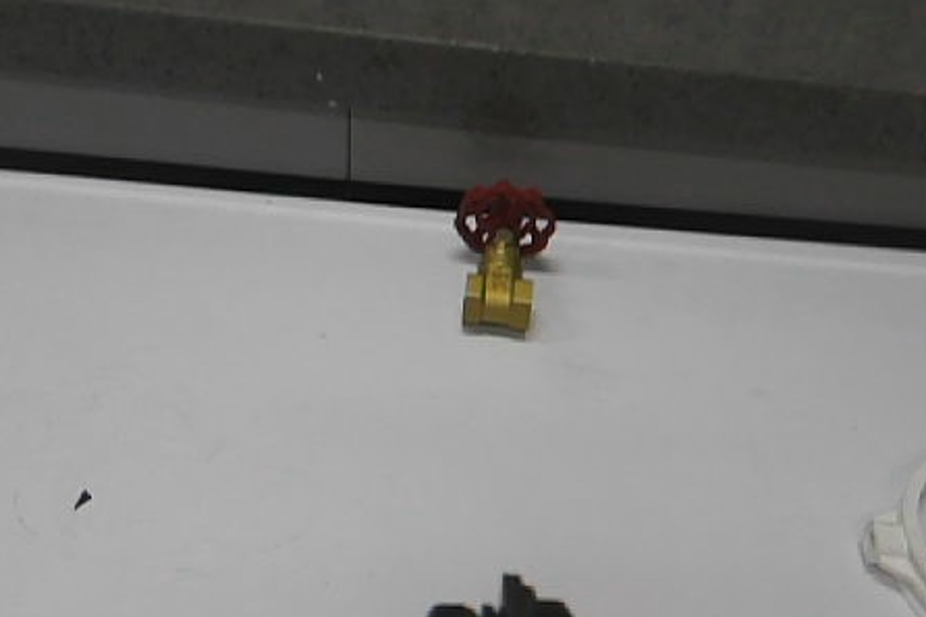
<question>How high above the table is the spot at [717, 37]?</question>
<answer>10.1 centimeters</answer>
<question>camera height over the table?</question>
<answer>31.7 centimeters</answer>
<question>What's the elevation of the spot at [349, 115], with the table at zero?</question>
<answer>5.0 centimeters</answer>
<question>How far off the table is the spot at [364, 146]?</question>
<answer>3.2 centimeters</answer>
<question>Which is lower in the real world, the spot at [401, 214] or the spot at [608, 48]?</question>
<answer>the spot at [401, 214]</answer>
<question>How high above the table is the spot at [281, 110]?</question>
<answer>5.0 centimeters</answer>
